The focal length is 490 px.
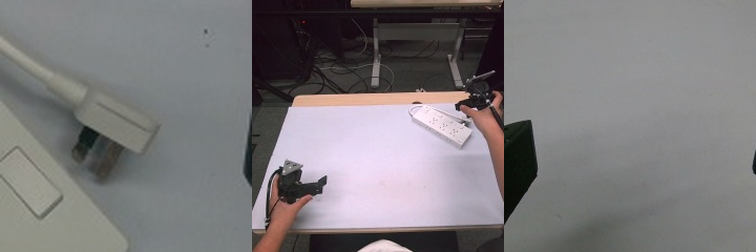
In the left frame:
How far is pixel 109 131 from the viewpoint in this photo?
0.702ft

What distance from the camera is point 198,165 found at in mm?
256

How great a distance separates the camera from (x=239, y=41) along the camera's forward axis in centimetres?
28.3

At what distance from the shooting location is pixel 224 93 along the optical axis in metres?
0.271

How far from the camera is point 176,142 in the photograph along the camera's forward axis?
25.6cm

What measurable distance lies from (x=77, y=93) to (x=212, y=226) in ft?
0.304

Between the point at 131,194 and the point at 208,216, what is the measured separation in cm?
3.9

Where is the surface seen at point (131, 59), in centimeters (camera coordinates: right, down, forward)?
(0.2, -3.5, 26.1)

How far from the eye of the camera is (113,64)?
257mm

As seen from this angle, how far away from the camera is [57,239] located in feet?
0.662

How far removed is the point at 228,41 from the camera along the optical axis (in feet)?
0.920

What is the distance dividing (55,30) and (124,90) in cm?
4.8

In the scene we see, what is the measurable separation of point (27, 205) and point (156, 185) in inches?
2.81

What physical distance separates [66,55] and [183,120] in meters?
0.069

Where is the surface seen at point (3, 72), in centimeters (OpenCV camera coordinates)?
(-6.2, -2.6, 23.8)

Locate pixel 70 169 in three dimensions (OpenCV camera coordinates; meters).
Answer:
(-0.027, 0.021, 0.236)

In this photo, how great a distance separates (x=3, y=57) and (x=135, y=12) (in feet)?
0.256

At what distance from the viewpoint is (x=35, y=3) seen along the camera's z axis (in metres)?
0.254
